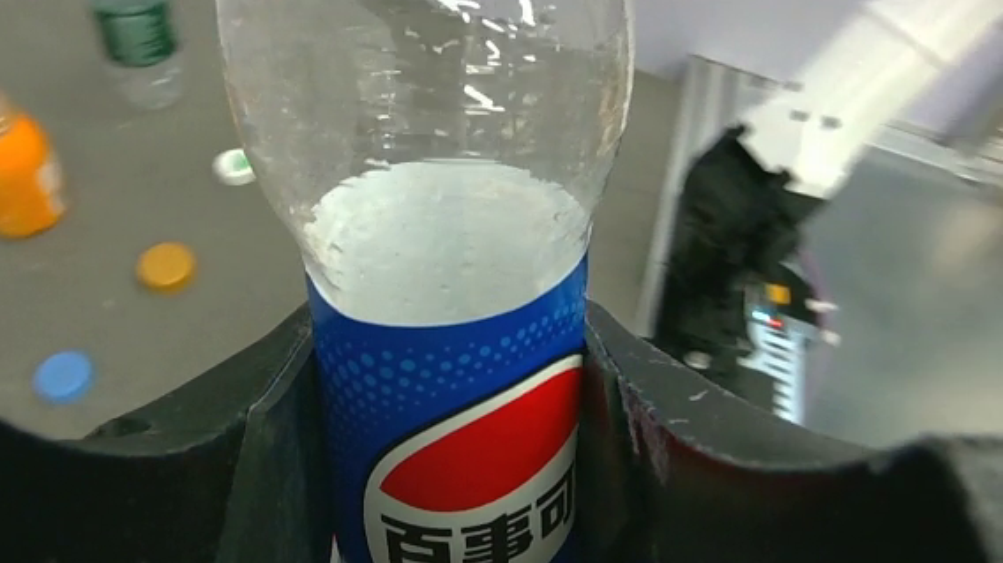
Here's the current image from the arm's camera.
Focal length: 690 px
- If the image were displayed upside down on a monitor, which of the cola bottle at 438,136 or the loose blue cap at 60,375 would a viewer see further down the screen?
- The cola bottle
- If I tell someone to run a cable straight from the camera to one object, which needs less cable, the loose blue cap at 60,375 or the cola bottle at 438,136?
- The cola bottle
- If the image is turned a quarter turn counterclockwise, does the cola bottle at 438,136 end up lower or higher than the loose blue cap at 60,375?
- Higher
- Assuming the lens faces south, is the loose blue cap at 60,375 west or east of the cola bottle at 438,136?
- East
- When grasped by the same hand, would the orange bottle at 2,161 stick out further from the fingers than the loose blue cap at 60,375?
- Yes
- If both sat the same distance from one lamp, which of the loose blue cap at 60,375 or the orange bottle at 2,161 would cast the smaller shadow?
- The loose blue cap
